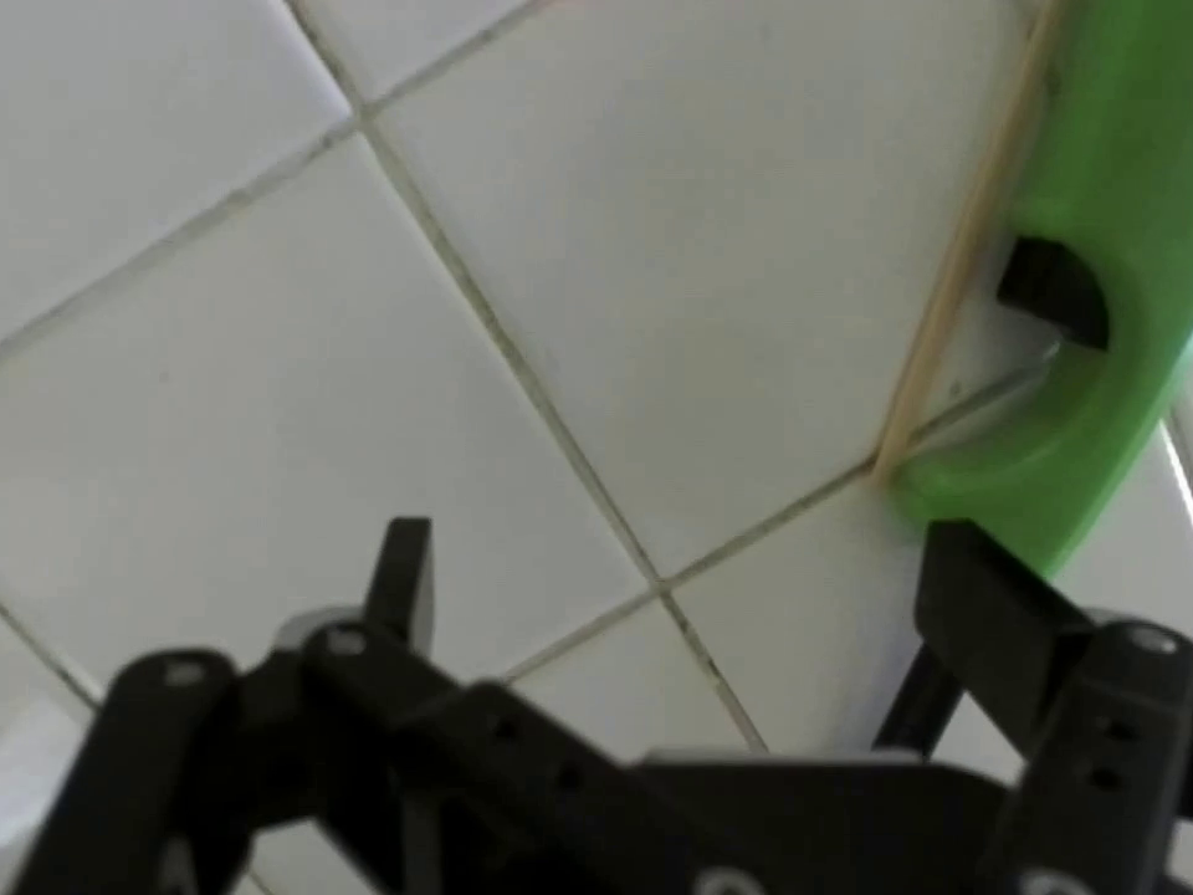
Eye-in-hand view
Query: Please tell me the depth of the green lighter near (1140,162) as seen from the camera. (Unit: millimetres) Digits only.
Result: 156
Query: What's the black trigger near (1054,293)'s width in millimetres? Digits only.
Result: 12
